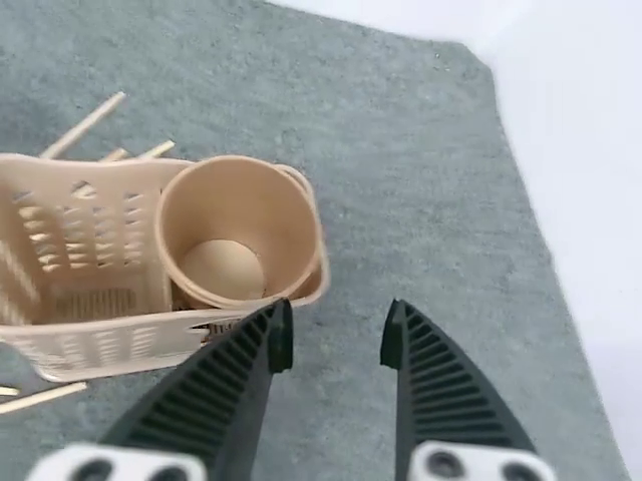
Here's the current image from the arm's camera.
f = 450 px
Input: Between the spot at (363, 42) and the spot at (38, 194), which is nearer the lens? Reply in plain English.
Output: The spot at (38, 194), by the look of it.
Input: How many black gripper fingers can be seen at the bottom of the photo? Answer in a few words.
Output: Two fingers
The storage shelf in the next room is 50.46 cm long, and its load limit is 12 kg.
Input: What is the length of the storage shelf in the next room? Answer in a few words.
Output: 50.46 cm
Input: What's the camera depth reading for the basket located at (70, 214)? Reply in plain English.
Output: About 9.2 inches.
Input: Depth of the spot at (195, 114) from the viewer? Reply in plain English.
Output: Estimated at 16.2 inches.
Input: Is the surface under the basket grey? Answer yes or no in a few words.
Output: Yes, it is grey
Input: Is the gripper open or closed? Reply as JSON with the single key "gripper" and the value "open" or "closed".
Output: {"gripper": "open"}
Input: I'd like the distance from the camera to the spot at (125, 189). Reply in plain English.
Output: Close to 8.8 inches.
